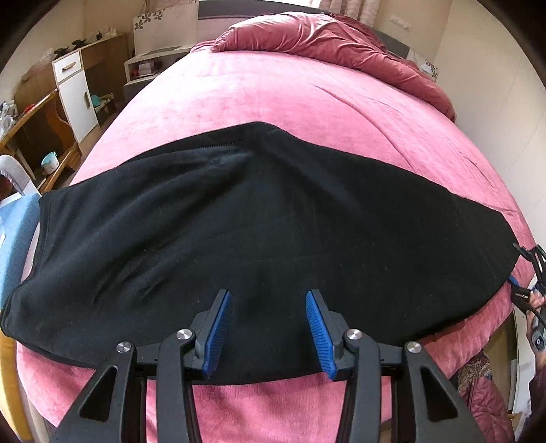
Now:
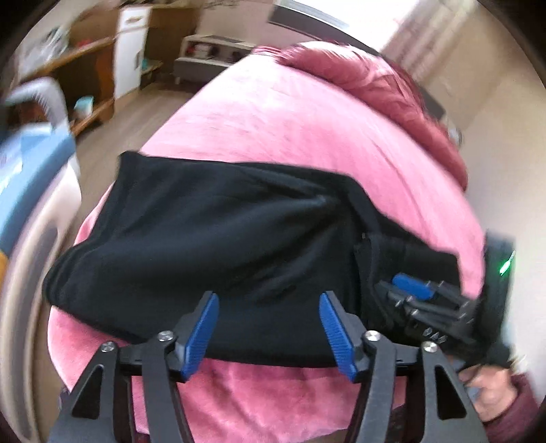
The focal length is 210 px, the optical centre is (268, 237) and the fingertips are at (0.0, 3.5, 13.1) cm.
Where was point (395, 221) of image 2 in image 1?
[347, 155]
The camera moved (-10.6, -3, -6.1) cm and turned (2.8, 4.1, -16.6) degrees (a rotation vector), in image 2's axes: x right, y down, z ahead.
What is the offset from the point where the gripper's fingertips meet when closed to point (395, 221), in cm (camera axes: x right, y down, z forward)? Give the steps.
Match in image 1: (347, 155)
Lens distortion: too large to triangulate
Estimated depth ~ 28.2 cm
Right of the camera ~ 19.7 cm
Down from the camera ~ -2.4 cm
Offset = (right, down, depth) - fingertips = (19.7, -2.4, 28.2) - (0.0, 3.5, 13.1) = (19.7, -5.9, 15.1) cm
If I closed now, would that point be between the fingertips? no
